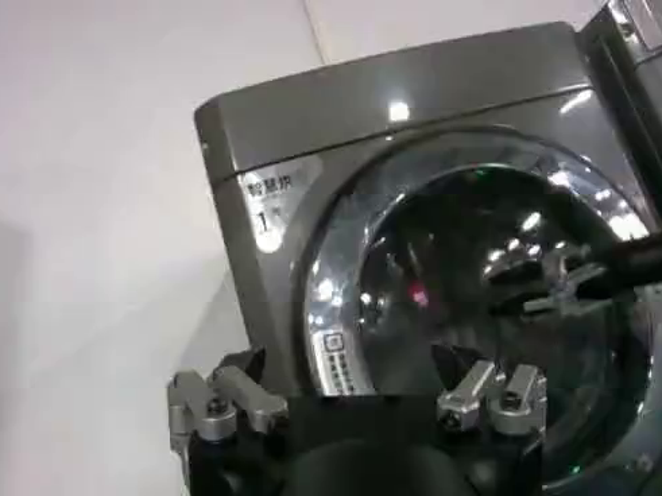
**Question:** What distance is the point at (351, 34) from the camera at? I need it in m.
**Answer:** ~1.723 metres

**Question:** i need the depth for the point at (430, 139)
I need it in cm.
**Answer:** ~66.3 centimetres

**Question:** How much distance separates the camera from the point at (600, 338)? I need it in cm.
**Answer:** ~67.4 centimetres

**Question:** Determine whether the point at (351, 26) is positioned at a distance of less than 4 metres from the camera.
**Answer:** Yes

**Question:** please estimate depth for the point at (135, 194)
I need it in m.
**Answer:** ~1.459 metres

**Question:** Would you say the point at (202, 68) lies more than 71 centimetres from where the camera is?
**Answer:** Yes

